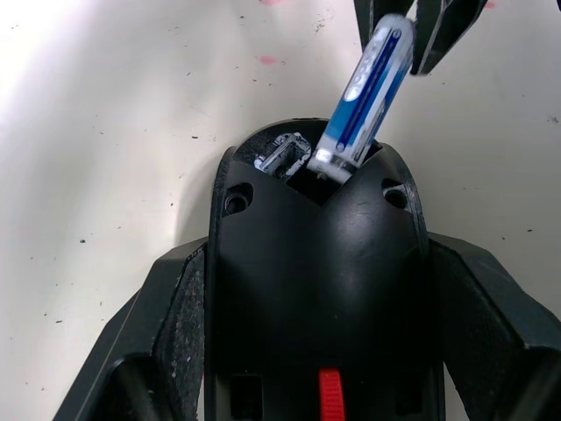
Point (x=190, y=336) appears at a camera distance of 7cm.
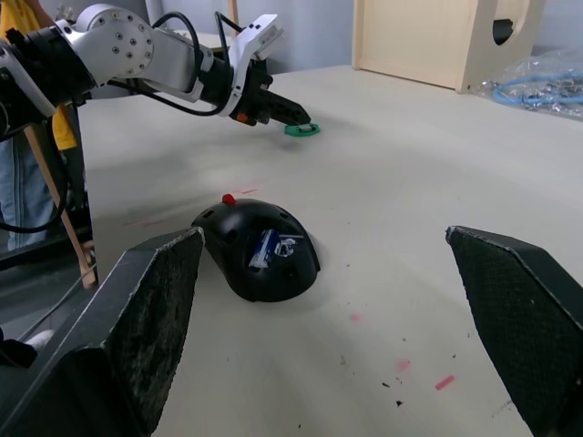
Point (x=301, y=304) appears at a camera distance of 21cm.
